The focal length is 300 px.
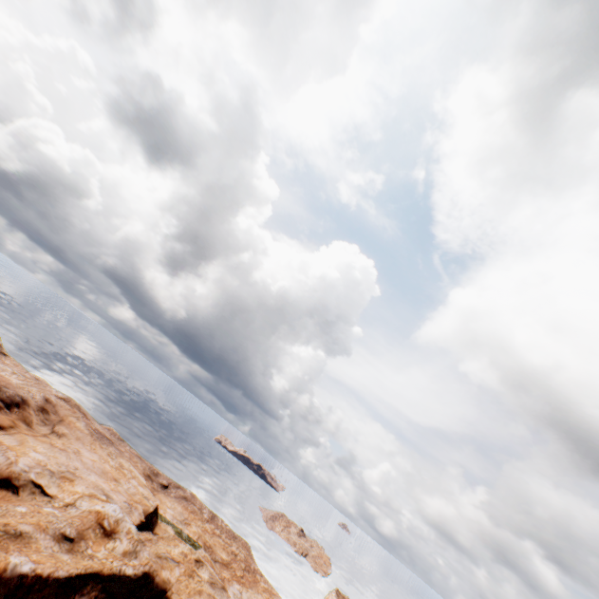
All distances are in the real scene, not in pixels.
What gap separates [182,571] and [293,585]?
63.0 meters

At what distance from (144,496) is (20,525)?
15815 mm

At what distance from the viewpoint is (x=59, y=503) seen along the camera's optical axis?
20.9 m

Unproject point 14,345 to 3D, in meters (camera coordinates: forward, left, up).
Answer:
(77.57, 72.46, -11.65)

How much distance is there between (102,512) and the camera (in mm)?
21132

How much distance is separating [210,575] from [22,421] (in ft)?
64.3

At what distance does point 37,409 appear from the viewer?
2717 cm

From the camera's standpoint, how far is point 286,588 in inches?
2483

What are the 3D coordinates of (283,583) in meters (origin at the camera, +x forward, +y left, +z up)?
(64.12, 3.43, -59.91)

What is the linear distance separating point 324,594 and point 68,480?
3245 inches

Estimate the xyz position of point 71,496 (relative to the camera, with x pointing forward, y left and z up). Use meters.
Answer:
(22.03, 16.47, -14.29)

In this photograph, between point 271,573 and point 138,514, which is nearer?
point 138,514

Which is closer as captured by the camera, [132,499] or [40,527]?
[40,527]

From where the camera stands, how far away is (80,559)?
1741 centimetres

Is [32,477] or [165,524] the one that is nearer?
[32,477]

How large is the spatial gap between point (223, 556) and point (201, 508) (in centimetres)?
733

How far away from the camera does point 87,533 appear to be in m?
19.4

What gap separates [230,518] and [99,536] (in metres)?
68.9

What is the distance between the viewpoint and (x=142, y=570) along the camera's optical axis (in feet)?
64.3

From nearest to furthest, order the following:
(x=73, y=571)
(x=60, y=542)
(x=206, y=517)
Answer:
(x=73, y=571) → (x=60, y=542) → (x=206, y=517)

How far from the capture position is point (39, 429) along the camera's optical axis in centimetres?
2646

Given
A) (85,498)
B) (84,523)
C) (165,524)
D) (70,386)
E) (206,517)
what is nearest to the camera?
(84,523)

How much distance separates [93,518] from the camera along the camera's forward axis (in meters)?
20.4
